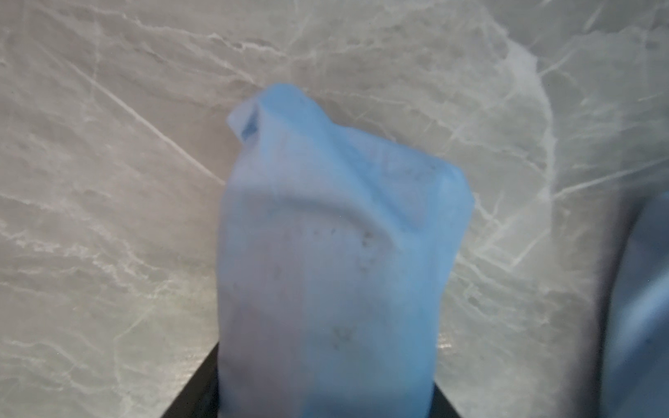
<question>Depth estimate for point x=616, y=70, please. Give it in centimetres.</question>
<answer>~10.2 cm</answer>
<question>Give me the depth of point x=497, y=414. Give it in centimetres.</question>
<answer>~11.1 cm</answer>
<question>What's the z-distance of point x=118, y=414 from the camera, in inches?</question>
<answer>~3.9 in</answer>
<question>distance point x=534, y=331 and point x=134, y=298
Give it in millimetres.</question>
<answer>~145 mm</answer>
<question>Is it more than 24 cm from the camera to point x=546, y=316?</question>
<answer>no</answer>
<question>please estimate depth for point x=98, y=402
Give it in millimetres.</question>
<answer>~97 mm</answer>
